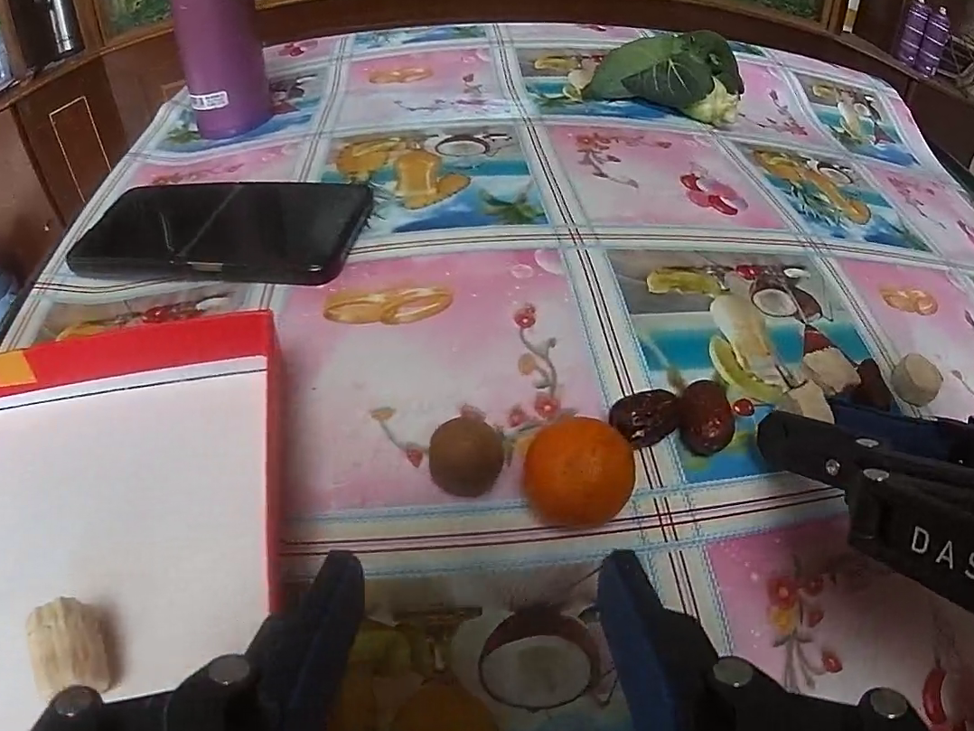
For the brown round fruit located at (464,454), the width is 2 cm.
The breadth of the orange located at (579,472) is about 3 cm.
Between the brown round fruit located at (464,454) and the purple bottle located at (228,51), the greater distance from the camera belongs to the purple bottle.
